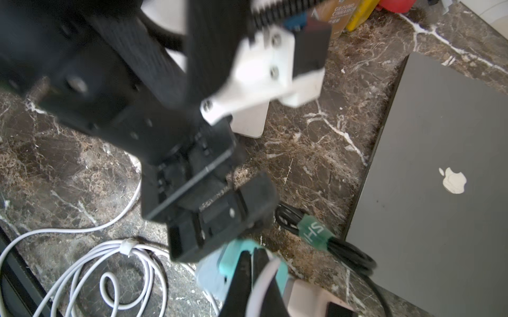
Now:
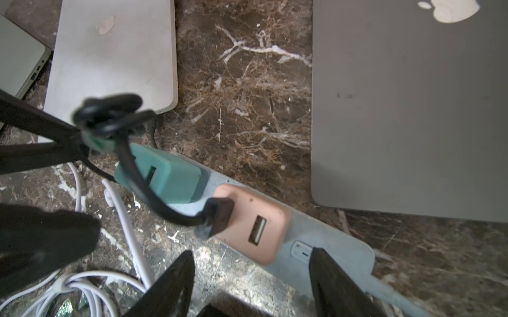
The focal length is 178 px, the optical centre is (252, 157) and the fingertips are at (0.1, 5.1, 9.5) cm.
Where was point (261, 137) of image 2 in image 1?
[315, 197]
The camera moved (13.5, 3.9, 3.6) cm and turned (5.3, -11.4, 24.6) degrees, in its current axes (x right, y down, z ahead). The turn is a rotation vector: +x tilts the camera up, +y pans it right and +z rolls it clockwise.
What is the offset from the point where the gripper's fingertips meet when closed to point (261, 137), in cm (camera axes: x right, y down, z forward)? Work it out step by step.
In image 1: (315, 197)
Lens distortion: small
With the camera's turn undone = (315, 197) rotated by (-5.3, 11.4, -24.6) degrees = (376, 177)
Disparity in x = 376 - 261 = 115 px
Pixels from centre = 376 - 252 = 124 px
Depth = (focal length * move right - pixels from centre * move ahead) / disparity = (178 * 13.5 - 124 * 3.6) / 115 = (2403 - 446.4) / 115 = 1956.6 / 115 = 17.0 cm
Right of the camera = (x - centre x) * depth / focal length = (261 - 252) * 17.0 / 178 = 0.9 cm
Down from the camera = (y - centre y) * depth / focal length = (137 - 157) * 17.0 / 178 = -1.9 cm
Offset = (right, down, depth) - fingertips = (0.9, -1.9, 17.0) - (0.1, 5.1, 9.5) = (0.8, -7.0, 7.5) cm
If I closed now, would that point be between the fingertips? no
